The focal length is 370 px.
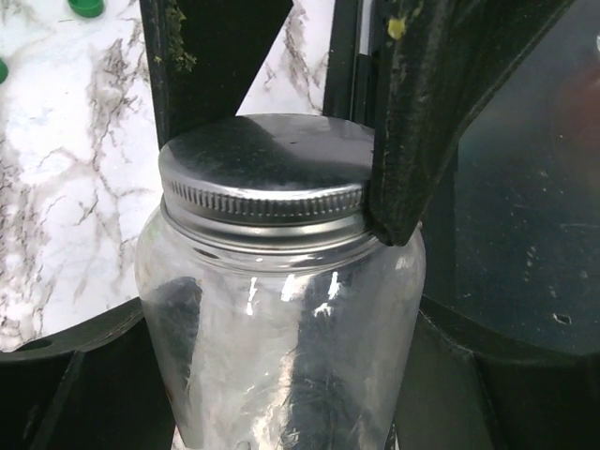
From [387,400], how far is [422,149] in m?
0.065

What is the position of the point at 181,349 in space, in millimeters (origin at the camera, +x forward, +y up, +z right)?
(80, -26, -27)

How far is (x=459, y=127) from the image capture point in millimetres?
76

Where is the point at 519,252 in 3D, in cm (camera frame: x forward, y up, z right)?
(40.8, -2.6, 24.4)

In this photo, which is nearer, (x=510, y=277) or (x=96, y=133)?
(x=96, y=133)

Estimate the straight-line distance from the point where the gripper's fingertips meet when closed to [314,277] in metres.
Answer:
0.083

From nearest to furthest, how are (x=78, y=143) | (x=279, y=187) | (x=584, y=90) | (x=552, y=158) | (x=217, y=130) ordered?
(x=279, y=187), (x=217, y=130), (x=78, y=143), (x=552, y=158), (x=584, y=90)

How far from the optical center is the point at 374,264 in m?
0.070

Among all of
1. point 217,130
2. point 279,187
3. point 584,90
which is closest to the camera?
point 279,187

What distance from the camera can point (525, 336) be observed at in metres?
0.385

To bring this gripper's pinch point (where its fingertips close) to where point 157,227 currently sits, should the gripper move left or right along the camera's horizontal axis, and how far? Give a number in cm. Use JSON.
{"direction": "left", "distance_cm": 2.5}

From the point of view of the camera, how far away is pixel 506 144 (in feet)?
1.448

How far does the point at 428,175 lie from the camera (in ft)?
0.225

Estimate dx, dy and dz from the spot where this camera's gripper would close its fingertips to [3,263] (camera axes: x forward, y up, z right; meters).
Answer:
(0.133, -0.008, -0.226)

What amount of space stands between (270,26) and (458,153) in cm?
36.5

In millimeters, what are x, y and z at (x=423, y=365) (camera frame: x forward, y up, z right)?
(86, -32, 28)

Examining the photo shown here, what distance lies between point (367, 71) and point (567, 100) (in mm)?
291

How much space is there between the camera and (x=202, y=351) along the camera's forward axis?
7.6 cm

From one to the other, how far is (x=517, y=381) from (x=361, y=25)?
46.3 centimetres

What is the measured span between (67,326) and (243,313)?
0.282 meters

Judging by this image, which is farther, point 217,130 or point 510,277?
point 510,277

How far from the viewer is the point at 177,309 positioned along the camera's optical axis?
78 mm

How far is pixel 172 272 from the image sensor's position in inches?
3.01

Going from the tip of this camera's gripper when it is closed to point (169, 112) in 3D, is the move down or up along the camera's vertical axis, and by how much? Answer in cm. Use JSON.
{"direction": "up", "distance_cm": 4.7}

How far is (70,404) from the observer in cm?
6.6

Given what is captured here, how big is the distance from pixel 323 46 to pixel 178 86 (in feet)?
1.202
